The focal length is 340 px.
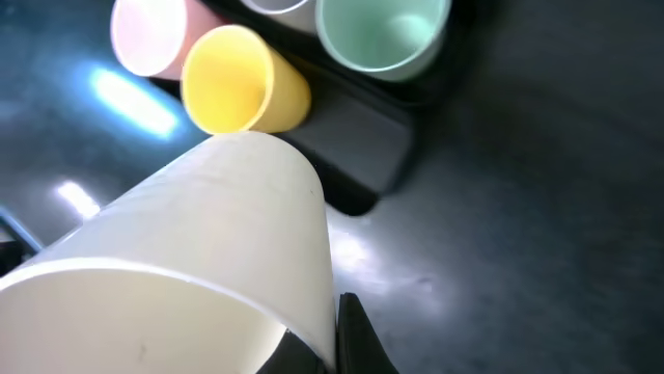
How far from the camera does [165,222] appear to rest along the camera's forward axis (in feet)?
0.224

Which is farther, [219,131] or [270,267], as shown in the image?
[219,131]

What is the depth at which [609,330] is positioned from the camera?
0.240 m

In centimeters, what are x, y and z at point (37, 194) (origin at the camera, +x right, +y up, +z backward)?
(-39.0, -0.6, -44.9)

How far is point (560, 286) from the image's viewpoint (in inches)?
9.77

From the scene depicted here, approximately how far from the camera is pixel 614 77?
0.225 metres

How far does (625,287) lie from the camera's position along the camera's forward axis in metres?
0.235

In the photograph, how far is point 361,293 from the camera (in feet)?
0.995

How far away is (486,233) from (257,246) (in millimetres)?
235

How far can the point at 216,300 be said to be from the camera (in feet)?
0.364

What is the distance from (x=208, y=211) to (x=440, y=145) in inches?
8.92

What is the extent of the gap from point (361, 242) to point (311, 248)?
216mm

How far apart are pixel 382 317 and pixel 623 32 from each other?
0.271 meters

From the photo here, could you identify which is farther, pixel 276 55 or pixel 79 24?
pixel 79 24

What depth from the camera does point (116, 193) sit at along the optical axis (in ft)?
1.303

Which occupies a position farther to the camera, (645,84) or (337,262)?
(337,262)

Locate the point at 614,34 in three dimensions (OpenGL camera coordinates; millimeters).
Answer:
(188, 102, -223)
